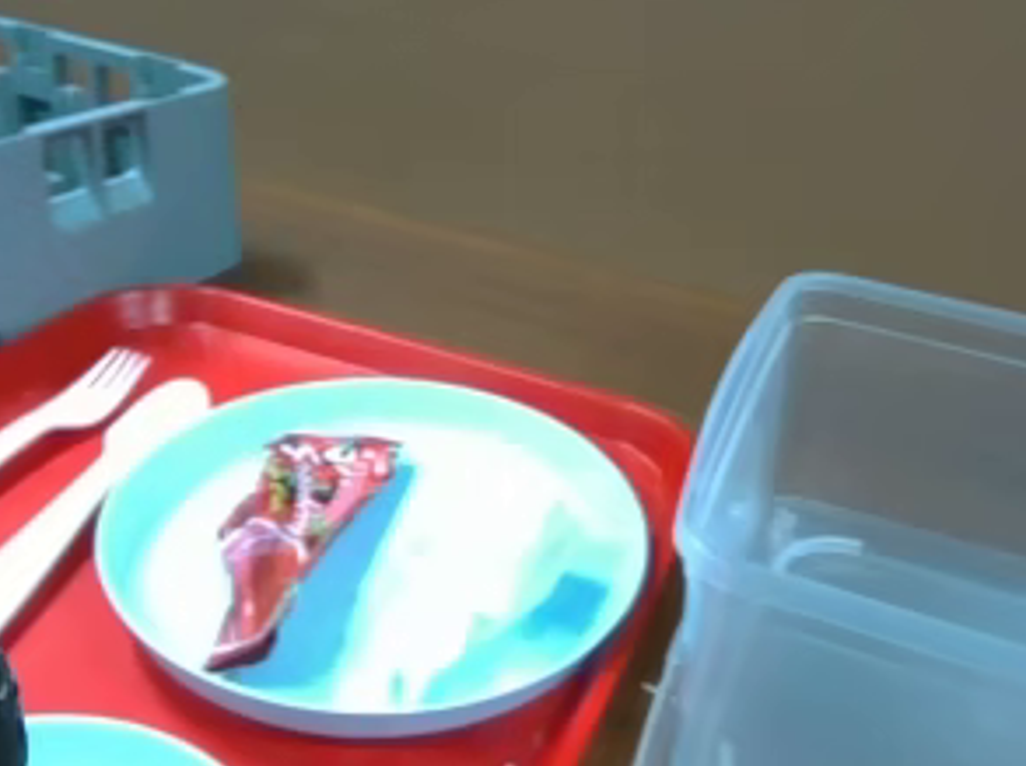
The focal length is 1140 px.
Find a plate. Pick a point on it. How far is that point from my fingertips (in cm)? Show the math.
Where the fingertips would meet: at (564, 703), depth ≈ 9.5 cm
Plate: at (474, 585), depth ≈ 38.8 cm
Ahead = object depth - fingertip depth = 38.8 - 9.5 = 29.3 cm
Right of the fingertips ≈ -3.1 cm
Down from the fingertips ≈ 6.7 cm
Distance = √(ahead² + right² + down²) = √(29.3² + (-3.1)² + 6.7²) = 30.2 cm
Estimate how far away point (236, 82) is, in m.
0.718
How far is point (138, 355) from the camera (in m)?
0.506
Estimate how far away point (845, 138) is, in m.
0.585
